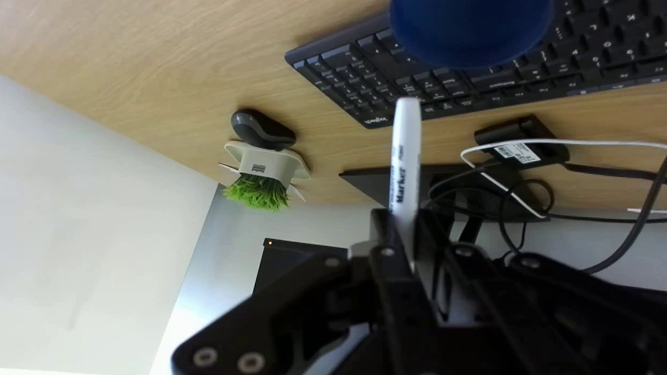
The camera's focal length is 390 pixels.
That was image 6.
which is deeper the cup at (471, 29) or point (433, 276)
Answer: The cup at (471, 29).
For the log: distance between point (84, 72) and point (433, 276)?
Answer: 62.5 cm.
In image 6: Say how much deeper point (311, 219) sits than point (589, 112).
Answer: 63.5 cm.
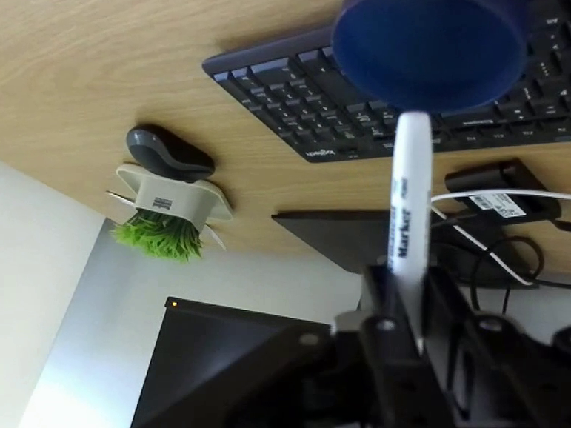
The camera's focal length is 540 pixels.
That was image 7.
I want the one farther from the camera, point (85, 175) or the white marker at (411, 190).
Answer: Point (85, 175).
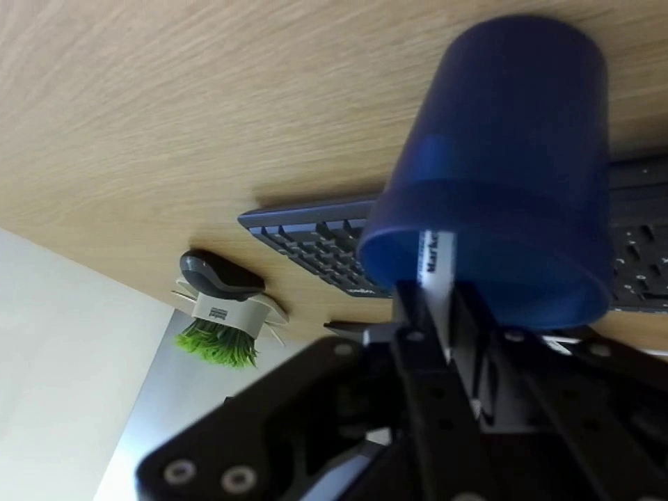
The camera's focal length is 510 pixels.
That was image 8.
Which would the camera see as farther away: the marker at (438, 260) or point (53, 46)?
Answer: Point (53, 46).
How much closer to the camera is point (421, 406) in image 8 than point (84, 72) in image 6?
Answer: 48.6 cm.
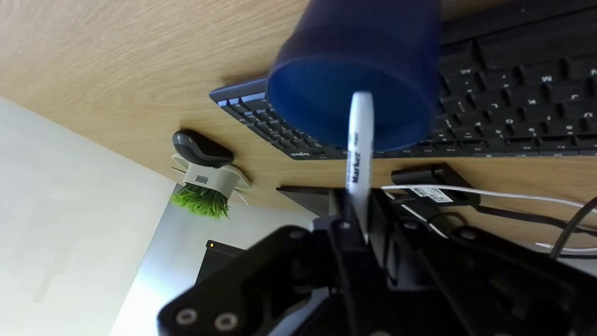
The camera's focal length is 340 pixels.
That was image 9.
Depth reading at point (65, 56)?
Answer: 40.4 cm.
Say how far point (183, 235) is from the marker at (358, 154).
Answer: 108.7 cm.
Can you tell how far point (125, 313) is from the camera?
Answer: 103.6 cm.
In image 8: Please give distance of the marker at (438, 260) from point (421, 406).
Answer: 7.3 cm.
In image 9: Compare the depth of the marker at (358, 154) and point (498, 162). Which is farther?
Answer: Point (498, 162).
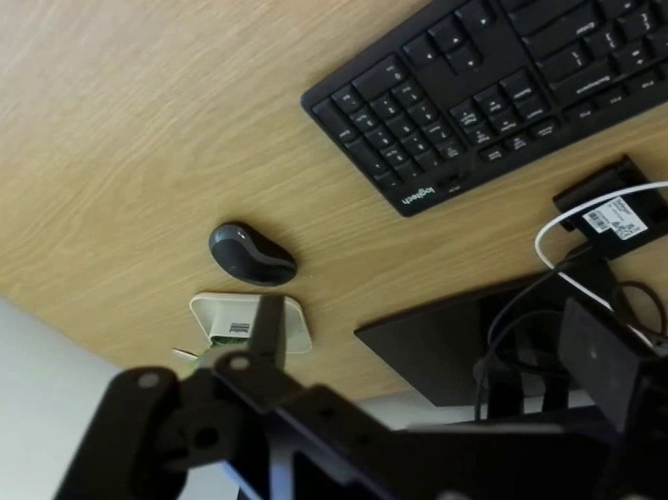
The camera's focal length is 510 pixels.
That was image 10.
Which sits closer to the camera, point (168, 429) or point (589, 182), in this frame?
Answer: Point (168, 429).
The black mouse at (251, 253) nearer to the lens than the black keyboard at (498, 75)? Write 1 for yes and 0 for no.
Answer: 0
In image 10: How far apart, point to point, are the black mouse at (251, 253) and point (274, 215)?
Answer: 4.6 cm.
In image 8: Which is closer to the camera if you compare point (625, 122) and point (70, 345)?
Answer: Point (625, 122).
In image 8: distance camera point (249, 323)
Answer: 66.9 cm.
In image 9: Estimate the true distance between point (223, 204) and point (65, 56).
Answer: 34.4 cm.
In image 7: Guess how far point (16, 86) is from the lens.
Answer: 57.9 cm.
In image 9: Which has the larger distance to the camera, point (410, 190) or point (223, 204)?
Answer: Point (223, 204).
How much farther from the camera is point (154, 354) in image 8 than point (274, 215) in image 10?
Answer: 57.9 cm.
